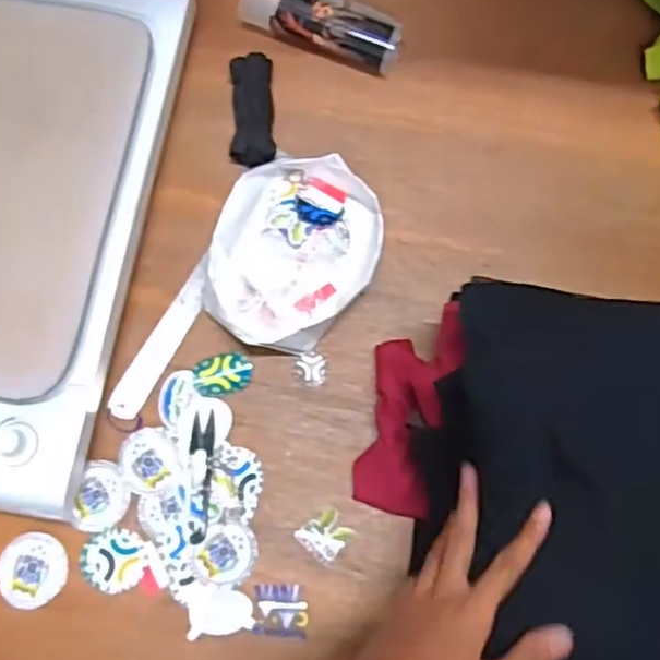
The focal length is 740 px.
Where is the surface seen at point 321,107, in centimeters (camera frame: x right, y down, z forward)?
(-1.0, -24.8, 80.8)

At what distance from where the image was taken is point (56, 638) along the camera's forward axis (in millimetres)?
666

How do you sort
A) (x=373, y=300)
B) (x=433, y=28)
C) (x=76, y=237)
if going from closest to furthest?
1. (x=76, y=237)
2. (x=373, y=300)
3. (x=433, y=28)

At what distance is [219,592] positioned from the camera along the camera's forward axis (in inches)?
26.91

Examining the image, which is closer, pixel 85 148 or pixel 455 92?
pixel 85 148

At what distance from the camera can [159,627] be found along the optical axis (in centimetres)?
67.3

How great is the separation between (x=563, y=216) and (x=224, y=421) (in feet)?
1.340

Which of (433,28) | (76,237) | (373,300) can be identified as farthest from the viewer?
(433,28)

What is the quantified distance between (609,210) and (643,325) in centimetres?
18.7

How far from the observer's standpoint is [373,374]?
0.741 m

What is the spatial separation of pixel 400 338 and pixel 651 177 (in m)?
0.319

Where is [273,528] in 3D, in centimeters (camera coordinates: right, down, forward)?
(-5.4, 18.4, 69.9)

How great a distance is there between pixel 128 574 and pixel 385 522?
242 millimetres

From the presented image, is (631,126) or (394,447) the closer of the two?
(394,447)

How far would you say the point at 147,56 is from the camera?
2.363ft

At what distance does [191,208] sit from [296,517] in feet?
1.132

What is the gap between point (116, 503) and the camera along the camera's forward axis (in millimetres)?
697

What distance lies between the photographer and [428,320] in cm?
75.6

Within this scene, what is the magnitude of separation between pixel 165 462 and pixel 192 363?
0.317ft

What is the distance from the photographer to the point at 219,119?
799 mm

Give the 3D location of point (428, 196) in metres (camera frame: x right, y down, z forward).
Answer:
(0.104, -0.143, 0.788)

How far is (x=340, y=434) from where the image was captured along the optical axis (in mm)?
726

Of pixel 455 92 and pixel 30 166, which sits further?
pixel 455 92
